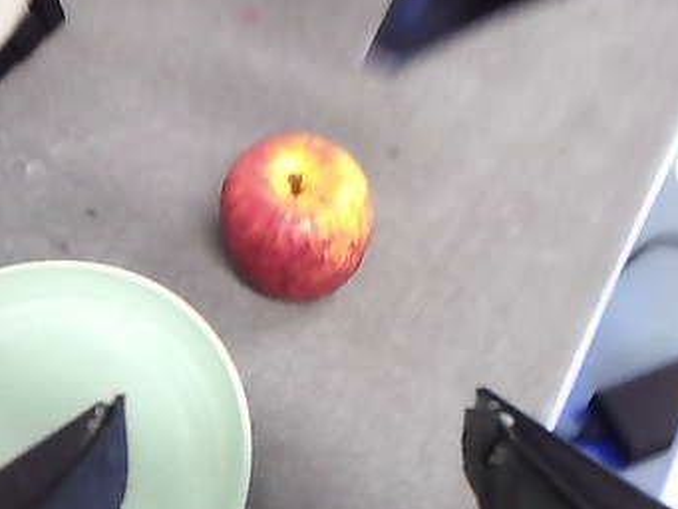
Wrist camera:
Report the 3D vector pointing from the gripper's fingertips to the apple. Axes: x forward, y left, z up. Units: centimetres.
(27.4, 0.2, 5.0)

